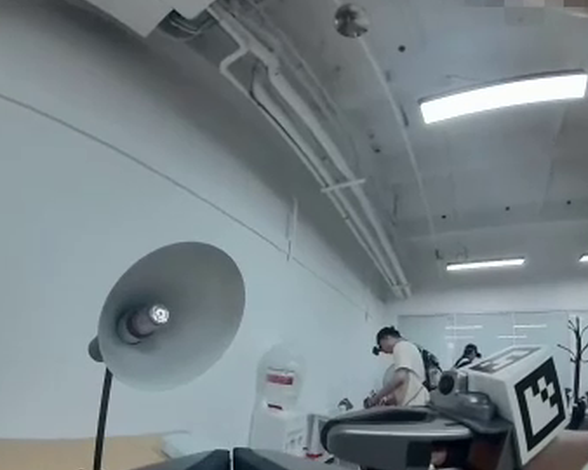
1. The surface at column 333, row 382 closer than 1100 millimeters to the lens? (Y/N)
N
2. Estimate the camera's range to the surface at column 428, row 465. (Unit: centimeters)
Somewhere near 13.7 centimeters.
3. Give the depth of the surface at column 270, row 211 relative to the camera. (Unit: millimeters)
Close to 2287 millimeters.
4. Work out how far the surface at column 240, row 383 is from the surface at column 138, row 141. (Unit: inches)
About 64.0 inches.
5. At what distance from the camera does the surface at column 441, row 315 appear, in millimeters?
Depth: 4830 millimeters.
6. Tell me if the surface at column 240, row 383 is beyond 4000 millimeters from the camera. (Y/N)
N
